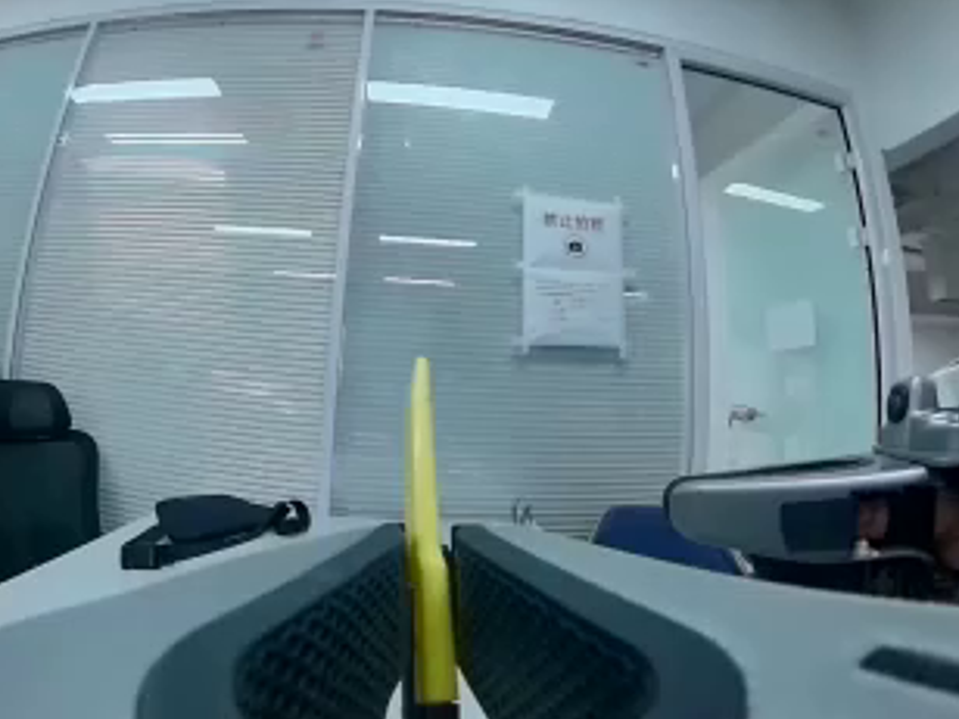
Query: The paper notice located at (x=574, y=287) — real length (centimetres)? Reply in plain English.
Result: The longest visible dimension of the paper notice located at (x=574, y=287) is 45.4 cm.
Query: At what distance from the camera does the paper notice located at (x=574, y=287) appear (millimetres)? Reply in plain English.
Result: In this image, the depth of the paper notice located at (x=574, y=287) is roughly 1309 mm.
